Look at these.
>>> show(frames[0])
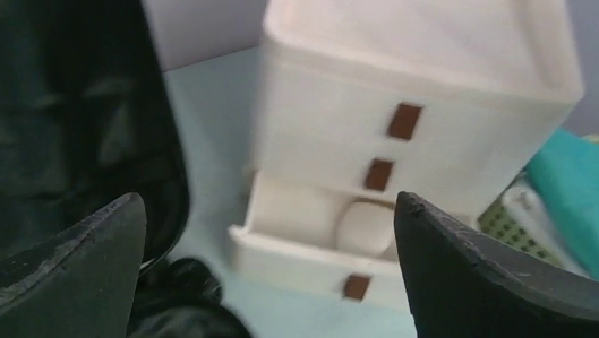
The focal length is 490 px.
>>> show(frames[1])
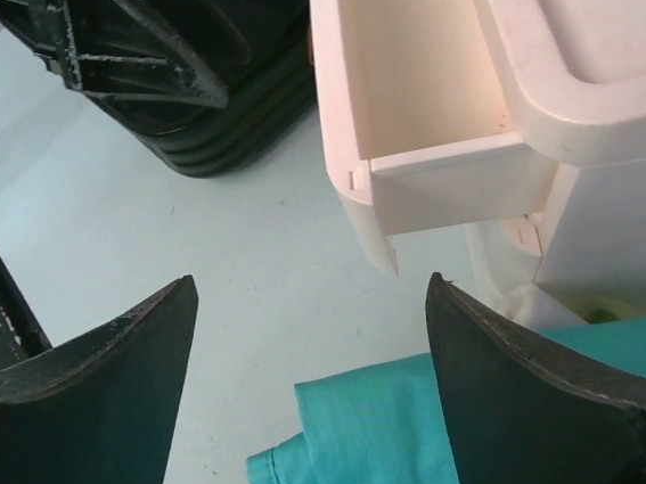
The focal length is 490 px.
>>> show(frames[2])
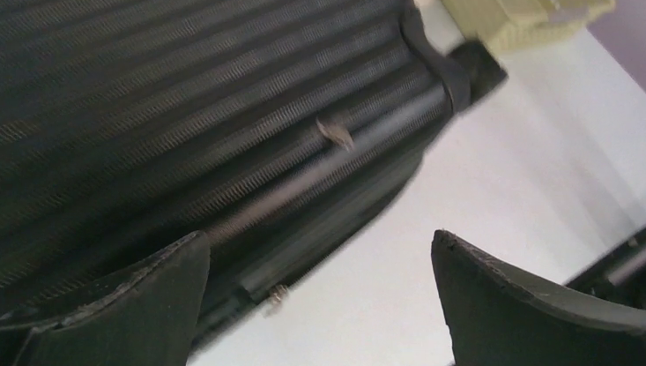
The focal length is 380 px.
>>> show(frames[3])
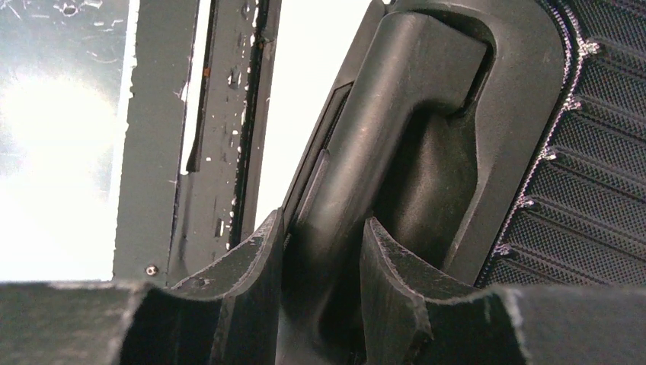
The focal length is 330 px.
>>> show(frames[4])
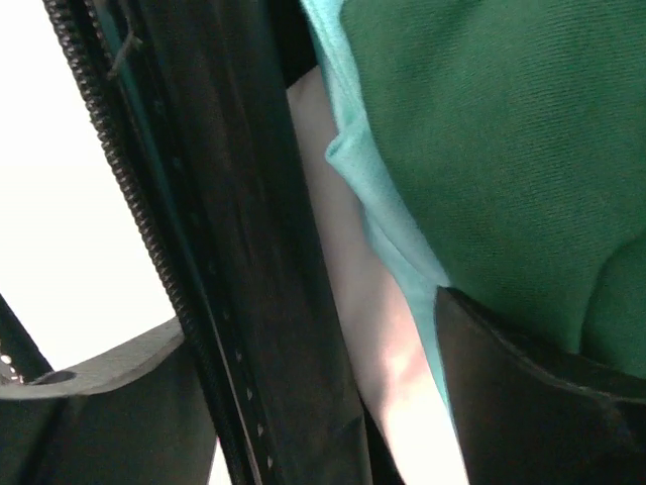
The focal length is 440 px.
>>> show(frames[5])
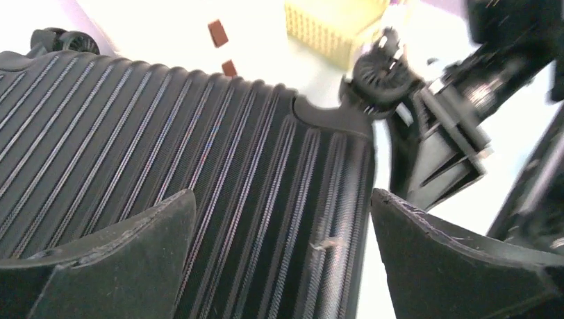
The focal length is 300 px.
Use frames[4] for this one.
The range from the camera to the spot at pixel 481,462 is 96 millimetres.
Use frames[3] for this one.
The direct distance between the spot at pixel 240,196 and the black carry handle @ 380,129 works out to 236 millimetres.
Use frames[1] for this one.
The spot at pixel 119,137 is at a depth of 554 millimetres.
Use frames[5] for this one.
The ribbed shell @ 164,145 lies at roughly 237 millimetres from the camera.
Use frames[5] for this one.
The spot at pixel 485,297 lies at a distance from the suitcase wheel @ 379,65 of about 232 millimetres.
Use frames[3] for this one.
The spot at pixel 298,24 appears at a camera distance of 330 millimetres.
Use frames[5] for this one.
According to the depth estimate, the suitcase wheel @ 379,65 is 262 millimetres from the camera.
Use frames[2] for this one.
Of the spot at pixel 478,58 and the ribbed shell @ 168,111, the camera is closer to the ribbed shell @ 168,111.
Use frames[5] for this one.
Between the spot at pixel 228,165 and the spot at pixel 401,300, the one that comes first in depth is the spot at pixel 401,300.
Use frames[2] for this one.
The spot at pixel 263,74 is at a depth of 213 millimetres.
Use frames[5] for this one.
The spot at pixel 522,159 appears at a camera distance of 433 millimetres.
